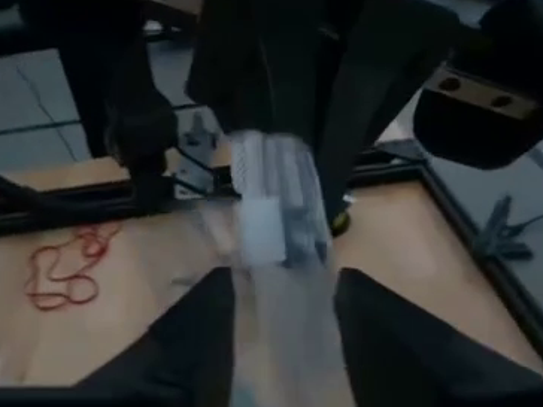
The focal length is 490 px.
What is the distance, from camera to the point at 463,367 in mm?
64

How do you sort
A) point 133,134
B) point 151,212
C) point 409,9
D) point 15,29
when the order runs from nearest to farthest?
point 409,9 → point 133,134 → point 151,212 → point 15,29

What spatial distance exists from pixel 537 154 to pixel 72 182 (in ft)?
6.353

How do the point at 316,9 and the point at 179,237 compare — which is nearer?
the point at 316,9

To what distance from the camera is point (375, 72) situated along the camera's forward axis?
0.140m

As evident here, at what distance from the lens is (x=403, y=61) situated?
142 millimetres

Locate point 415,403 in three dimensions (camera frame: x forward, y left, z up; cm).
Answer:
(6.7, -2.0, -2.7)

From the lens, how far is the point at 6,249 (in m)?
0.615

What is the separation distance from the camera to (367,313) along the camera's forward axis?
8.2 centimetres

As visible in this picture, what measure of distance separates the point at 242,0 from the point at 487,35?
3.33 inches

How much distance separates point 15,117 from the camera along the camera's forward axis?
2738 millimetres

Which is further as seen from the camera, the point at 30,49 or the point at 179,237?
the point at 30,49

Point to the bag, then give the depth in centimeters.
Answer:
[275,236], 11.7 centimeters

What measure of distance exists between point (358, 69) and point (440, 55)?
28mm

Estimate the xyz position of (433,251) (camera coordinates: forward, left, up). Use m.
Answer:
(0.564, -0.183, -0.054)

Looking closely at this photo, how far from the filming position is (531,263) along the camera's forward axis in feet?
5.096

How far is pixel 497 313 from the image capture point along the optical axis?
19.10 inches

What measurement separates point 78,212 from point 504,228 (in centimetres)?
53.1
